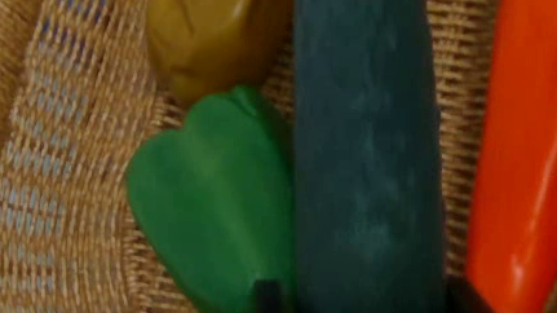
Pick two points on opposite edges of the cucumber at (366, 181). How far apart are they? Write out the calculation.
True size: about 3.2 cm
Endpoints: (295, 181), (440, 181)
Size in the image = 440 - 295 = 145 px
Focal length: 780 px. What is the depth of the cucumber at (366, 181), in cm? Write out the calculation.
Distance = focal length * true size / size in the image = 780 * 3.2 / 145 = 17.2 cm
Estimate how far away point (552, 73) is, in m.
0.248
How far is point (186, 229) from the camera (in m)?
0.264
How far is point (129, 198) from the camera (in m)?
0.275
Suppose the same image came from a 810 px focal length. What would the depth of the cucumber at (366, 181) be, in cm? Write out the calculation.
Distance = focal length * true size / size in the image = 810 * 3.2 / 145 = 17.9 cm
